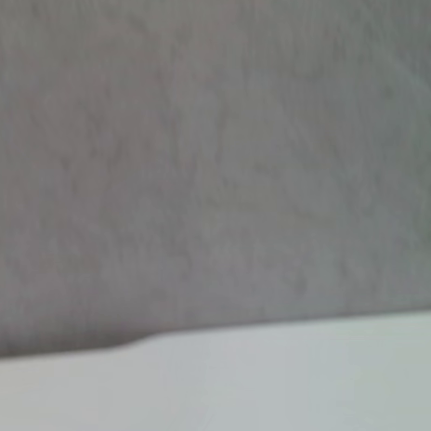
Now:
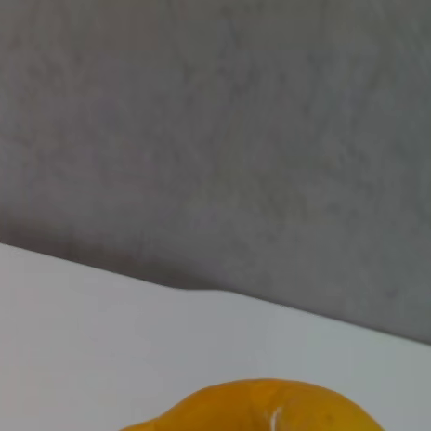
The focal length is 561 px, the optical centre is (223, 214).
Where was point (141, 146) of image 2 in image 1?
[47, 238]
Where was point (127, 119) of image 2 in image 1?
[26, 219]
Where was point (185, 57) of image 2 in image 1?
[59, 150]
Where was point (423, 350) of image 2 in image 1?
[347, 331]
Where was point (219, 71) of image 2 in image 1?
[92, 153]
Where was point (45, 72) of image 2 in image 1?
out of view
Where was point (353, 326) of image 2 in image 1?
[284, 332]
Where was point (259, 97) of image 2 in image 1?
[134, 164]
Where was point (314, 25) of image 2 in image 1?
[157, 91]
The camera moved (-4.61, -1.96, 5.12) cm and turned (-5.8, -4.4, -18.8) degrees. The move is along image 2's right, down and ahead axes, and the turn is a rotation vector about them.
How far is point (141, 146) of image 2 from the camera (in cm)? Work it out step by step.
Same point in image 1: (47, 238)
Lens distortion: small
Without the rotation = (47, 238) rotated by (5.8, 4.4, 18.8) degrees = (103, 132)
Disparity in x = 103 - 141 = -38 px
Pixels from centre = 103 - 223 = -120 px
Depth = (focal length · move right - pixels from centre · move ahead) / disparity = (561 · (-4.61) - (-120) · 5.12) / (-38) = (-2586.21 - (-614.4)) / (-38) = -1971.81 / (-38) = 51.9 cm
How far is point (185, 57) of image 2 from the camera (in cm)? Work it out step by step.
Same point in image 1: (59, 150)
Lens distortion: small
Without the rotation = (59, 150) rotated by (5.8, 4.4, 18.8) degrees = (140, 51)
Disparity in x = 140 - 185 = -45 px
Pixels from centre = 140 - 223 = -83 px
Depth = (focal length · move right - pixels from centre · move ahead) / disparity = (561 · (-4.61) - (-83) · 5.12) / (-45) = (-2586.21 - (-424.96)) / (-45) = -2161.25 / (-45) = 48.0 cm
